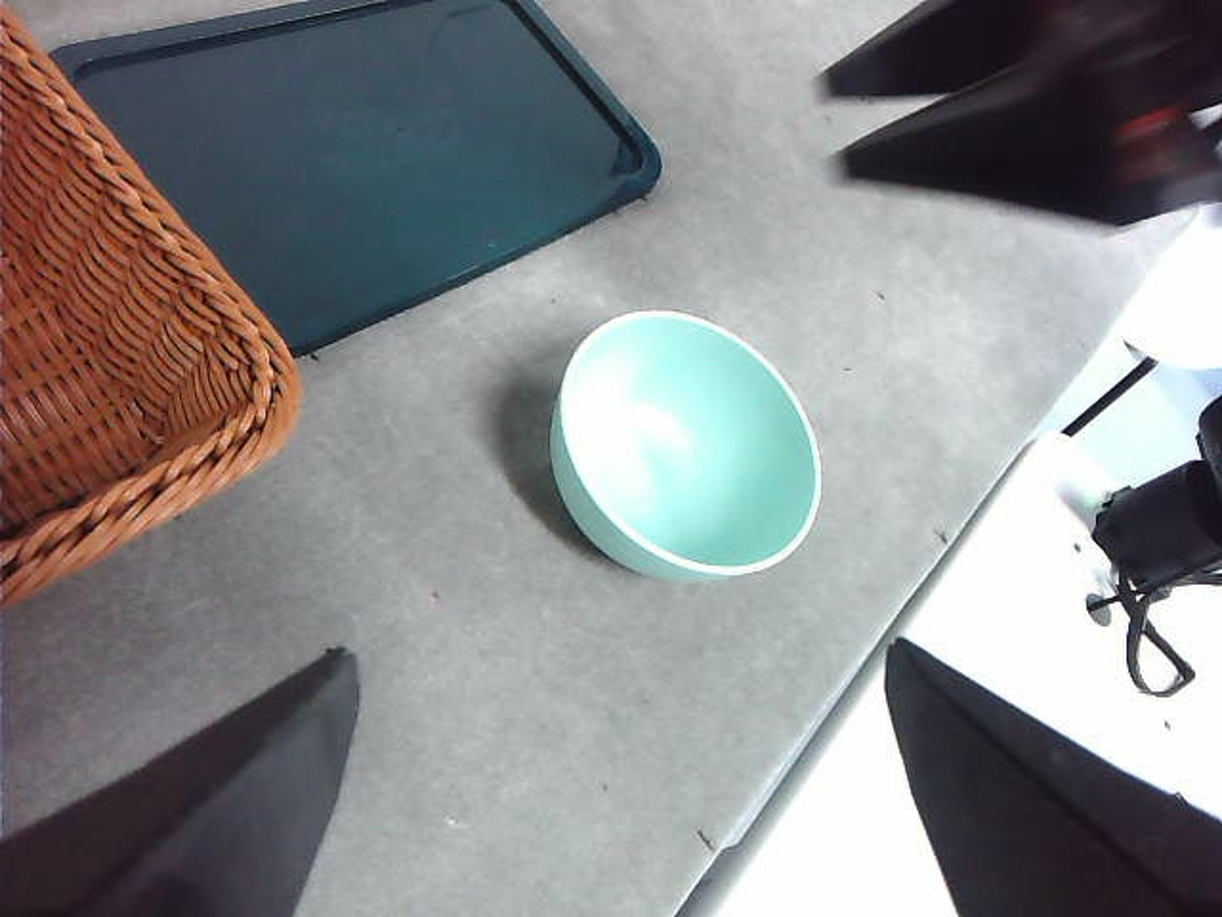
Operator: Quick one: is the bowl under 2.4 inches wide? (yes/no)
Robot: no
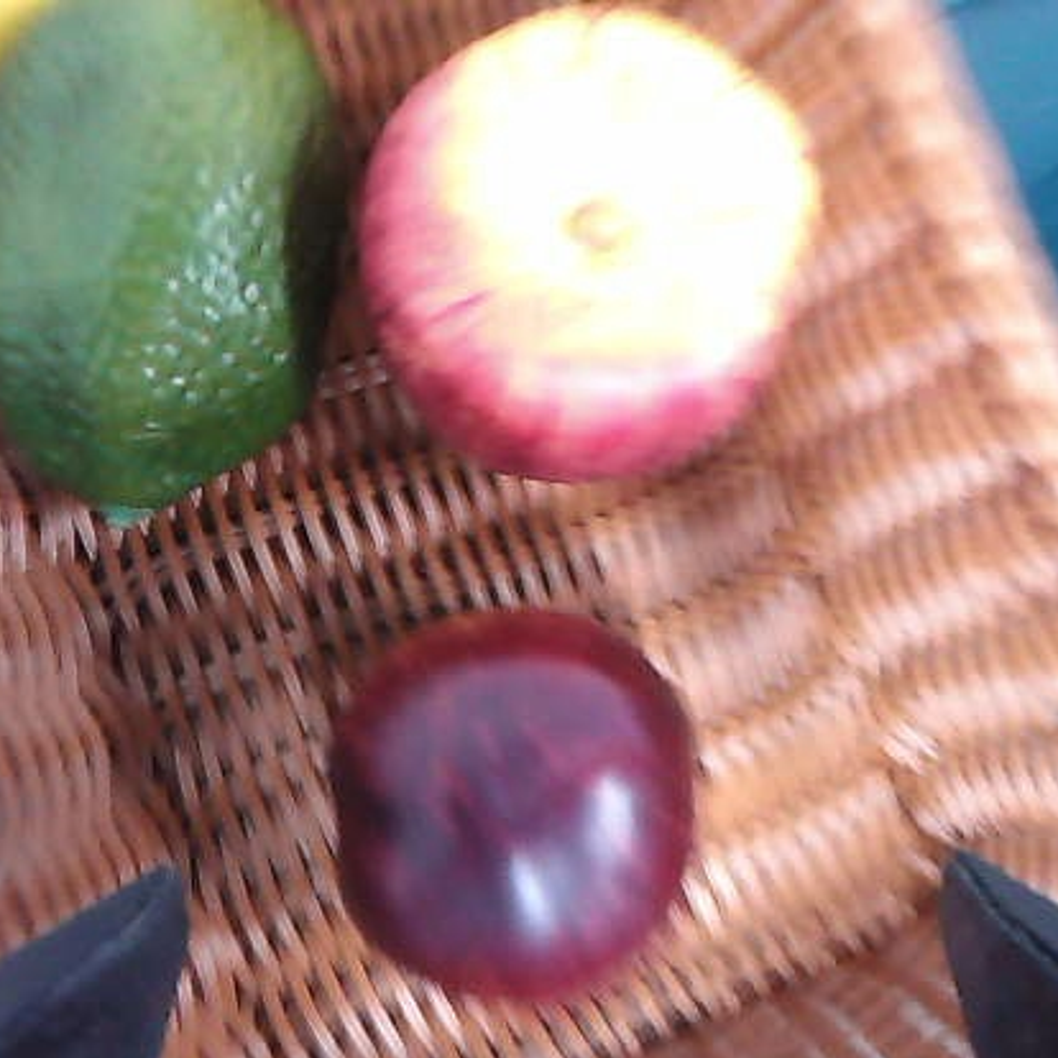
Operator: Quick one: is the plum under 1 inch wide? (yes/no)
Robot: no
